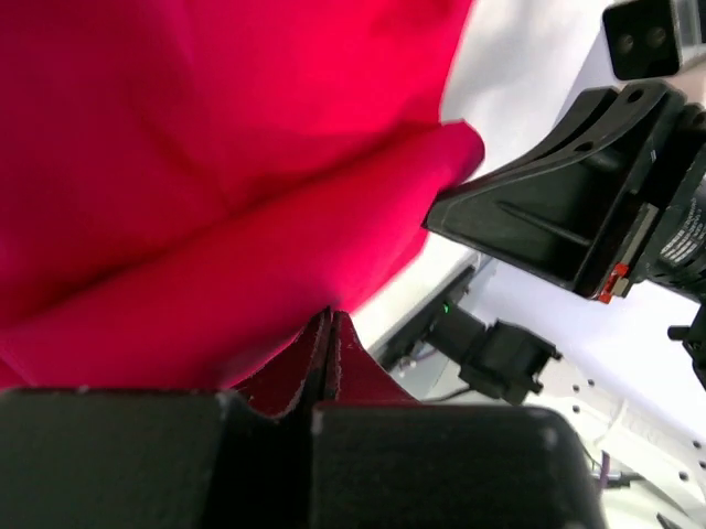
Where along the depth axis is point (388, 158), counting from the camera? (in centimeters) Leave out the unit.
19
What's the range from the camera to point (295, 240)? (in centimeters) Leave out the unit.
15
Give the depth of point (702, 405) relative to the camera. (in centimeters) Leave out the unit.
67
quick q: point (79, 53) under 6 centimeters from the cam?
No
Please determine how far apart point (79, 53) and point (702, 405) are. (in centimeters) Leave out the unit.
88
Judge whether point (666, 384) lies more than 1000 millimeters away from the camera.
No
